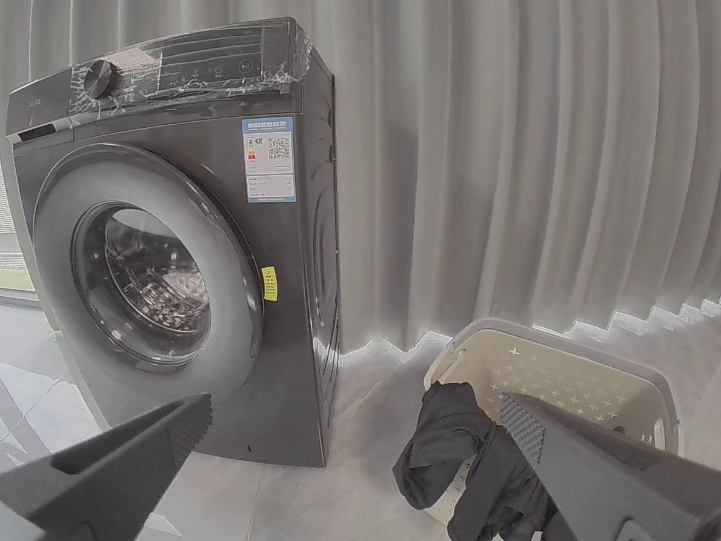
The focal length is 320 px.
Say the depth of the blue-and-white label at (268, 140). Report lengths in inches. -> I'd estimate 15.1 inches.
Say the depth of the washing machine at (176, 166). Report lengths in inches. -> I'd estimate 15.6 inches.
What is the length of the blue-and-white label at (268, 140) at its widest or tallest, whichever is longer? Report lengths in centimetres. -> Looks like 11.0 centimetres.
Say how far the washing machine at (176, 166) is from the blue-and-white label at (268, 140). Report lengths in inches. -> Just about 5.6 inches.
